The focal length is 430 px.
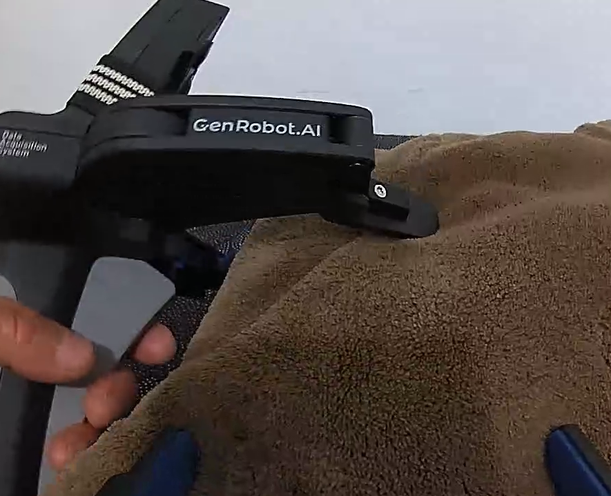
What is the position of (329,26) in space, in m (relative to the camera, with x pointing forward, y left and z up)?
(0.541, -0.024, 0.312)

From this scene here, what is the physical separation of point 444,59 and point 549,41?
0.149 meters

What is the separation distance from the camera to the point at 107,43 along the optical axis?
61.9cm

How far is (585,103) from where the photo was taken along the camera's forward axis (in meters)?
0.478

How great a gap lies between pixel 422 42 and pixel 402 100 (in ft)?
0.301

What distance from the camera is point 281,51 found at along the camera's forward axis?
1.907 ft

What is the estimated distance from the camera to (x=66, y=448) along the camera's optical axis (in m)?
0.114

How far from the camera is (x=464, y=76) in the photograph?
1.719 ft

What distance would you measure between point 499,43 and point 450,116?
131 millimetres

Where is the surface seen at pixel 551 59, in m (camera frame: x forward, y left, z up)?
(0.465, -0.317, 0.267)

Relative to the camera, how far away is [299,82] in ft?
1.977

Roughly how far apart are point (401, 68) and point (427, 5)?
0.100 meters

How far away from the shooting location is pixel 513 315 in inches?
4.71

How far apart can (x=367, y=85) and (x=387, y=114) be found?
2.07 inches

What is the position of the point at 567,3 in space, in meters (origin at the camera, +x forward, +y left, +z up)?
(0.413, -0.322, 0.336)

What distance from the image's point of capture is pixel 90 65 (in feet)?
2.116

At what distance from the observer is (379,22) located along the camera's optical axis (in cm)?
51.8
